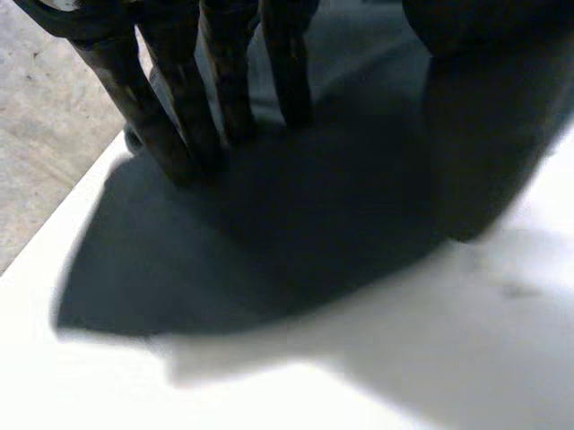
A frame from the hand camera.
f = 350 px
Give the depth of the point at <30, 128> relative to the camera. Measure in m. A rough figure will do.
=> 0.57 meters
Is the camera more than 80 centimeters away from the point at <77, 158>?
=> no
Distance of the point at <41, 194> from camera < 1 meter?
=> yes
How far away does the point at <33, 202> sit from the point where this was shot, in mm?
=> 581 millimeters
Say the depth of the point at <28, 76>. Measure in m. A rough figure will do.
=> 0.56 meters
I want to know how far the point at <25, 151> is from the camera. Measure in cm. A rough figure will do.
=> 57 centimeters
